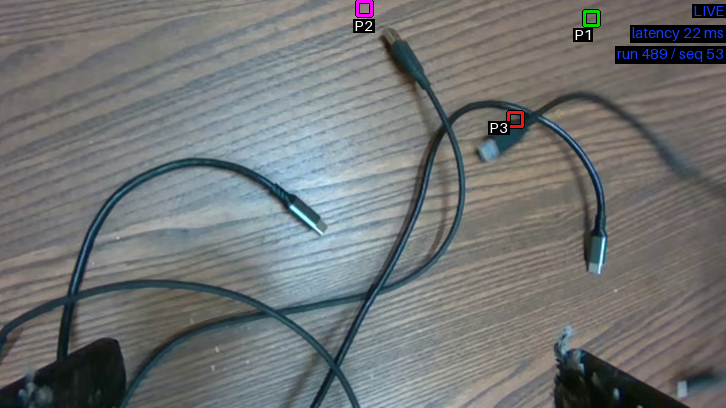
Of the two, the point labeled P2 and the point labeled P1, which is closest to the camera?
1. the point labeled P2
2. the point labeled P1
1
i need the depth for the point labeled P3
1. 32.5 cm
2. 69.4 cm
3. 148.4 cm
1
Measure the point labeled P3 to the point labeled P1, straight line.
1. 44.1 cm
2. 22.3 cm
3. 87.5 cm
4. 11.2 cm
4
